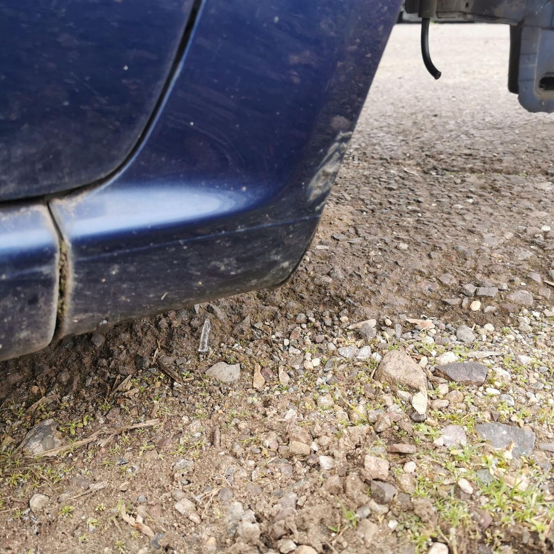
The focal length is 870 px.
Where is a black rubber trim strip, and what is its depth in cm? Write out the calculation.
Pixel: (514, 57)
Opposite edges: (513, 92), (515, 25)
Size in the image = sqrt((515 - 513)**2 + (92 - 25)**2) = 67 px
Actual size ~ 9.2 cm
Distance = focal length * actual size / size in the image = 870 * 9.2 / 67 = 119.5 cm
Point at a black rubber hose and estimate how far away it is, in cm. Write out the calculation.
Pixel: (426, 49)
Opposite edges: (422, 19), (435, 79)
Size in the image = sqrt((435 - 422)**2 + (79 - 19)**2) = 61 px
Actual size ~ 8.2 cm
Distance = focal length * actual size / size in the image = 870 * 8.2 / 61 = 117.0 cm
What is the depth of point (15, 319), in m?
0.781
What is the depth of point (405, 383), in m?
0.963
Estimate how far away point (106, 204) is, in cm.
79.2
